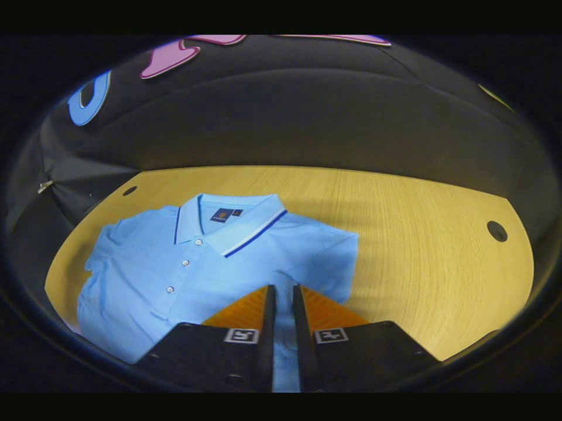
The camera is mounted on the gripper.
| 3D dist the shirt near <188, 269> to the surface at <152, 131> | 39.0 cm |
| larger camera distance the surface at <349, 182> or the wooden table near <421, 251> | the surface at <349, 182> |
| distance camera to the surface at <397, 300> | 16.0 cm |
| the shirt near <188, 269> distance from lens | 21.1 cm |
